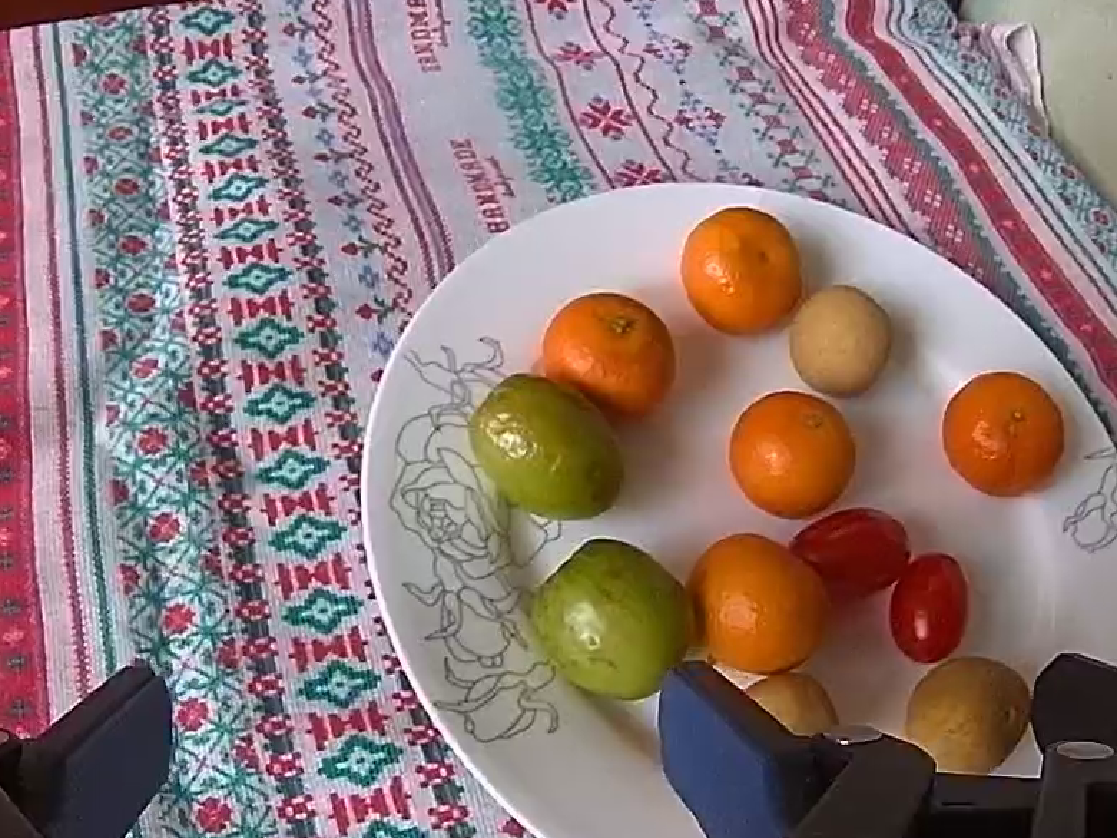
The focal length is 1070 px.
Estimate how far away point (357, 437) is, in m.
0.25
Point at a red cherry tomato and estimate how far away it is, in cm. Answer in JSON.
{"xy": [857, 547], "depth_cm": 22.5}
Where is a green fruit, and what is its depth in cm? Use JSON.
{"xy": [546, 450], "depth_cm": 22.6}
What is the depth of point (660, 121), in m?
0.33
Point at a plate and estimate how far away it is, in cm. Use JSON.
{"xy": [1063, 579], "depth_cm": 23.5}
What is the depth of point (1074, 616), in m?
0.23
